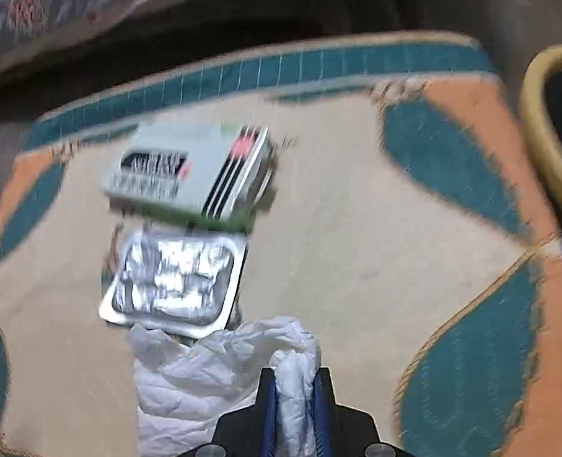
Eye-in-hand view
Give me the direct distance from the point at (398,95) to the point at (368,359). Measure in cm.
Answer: About 20.7 centimeters
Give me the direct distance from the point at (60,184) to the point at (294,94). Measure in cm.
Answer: About 23.7 centimeters
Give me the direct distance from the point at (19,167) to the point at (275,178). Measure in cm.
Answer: About 32.4 centimeters
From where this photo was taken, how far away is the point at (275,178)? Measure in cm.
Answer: About 27.0 centimeters
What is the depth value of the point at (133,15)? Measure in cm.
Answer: About 55.6 centimeters
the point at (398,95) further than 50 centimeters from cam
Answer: No
